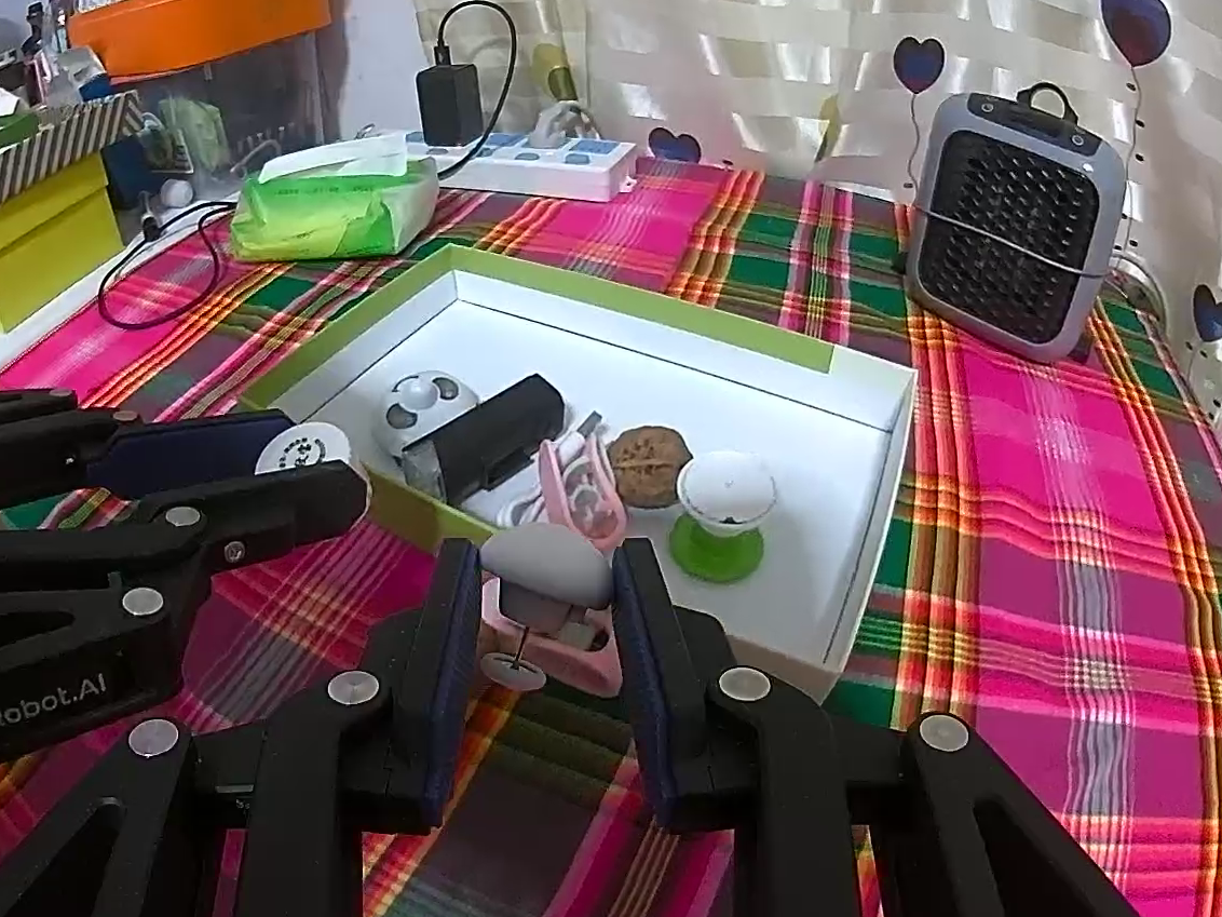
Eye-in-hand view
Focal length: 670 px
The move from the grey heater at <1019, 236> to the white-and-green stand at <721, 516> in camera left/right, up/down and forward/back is 19 centimeters to the left, 12 centimeters down and 8 centimeters back.
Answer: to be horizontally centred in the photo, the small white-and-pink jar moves right.
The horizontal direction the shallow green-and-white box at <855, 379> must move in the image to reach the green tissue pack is left.
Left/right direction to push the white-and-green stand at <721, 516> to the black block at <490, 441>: left.
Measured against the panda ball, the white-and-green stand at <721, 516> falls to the right in the image.
